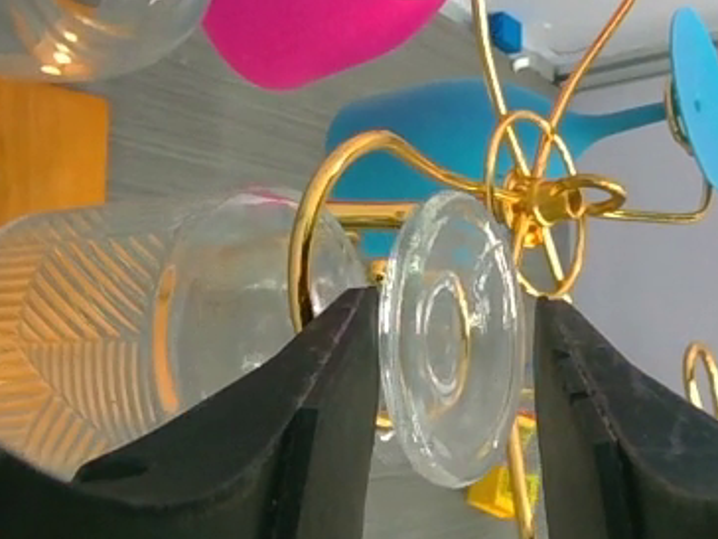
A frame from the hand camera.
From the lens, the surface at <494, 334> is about 165 mm away.
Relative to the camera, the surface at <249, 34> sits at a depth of 336 mm.
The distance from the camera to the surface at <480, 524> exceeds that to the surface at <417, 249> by 630 mm.
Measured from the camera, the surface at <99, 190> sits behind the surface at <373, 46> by 147 mm.
